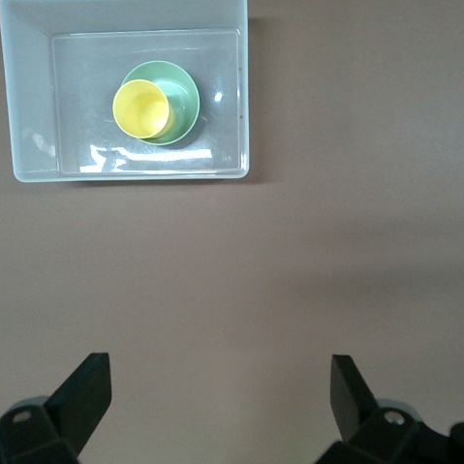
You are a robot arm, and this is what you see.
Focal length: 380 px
Calculate the end-effector-frame translation, excluding approach, that aligns the gripper with the yellow cup.
Move 13.2 cm to the left and 20.2 cm up to align with the yellow cup.
Along the approach direction, how far must the gripper still advance to reach the yellow cup?
Close to 37.8 cm.
